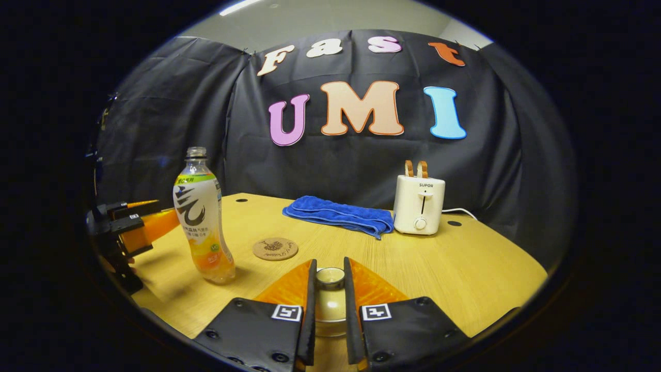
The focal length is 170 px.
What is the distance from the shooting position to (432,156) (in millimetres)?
611

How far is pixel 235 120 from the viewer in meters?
0.909

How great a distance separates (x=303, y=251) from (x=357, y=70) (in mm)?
1000

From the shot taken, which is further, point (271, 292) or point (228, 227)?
point (228, 227)

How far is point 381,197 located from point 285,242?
51.9 cm

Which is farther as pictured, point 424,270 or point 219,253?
point 424,270

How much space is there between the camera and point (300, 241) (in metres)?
0.361

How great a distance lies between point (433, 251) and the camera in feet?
0.999

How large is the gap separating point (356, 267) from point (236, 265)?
0.748 ft

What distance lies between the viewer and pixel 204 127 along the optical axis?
0.817 metres

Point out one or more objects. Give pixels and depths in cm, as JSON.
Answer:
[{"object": "round coaster", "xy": [275, 249], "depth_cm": 30.2}, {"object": "toaster", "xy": [418, 203], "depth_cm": 38.6}, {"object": "blue cloth", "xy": [337, 214], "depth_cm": 50.0}, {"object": "teacup lid", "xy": [330, 300], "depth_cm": 9.9}]

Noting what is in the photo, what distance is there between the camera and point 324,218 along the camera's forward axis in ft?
1.611

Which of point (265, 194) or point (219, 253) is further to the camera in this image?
point (265, 194)

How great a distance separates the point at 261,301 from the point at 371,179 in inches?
28.13

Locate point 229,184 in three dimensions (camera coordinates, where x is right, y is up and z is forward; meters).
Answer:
(-0.704, 0.048, 0.977)

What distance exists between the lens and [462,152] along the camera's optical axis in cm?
52.9

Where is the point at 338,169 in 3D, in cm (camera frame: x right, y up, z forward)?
(3.2, 11.3, 77.0)

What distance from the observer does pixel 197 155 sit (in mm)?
145
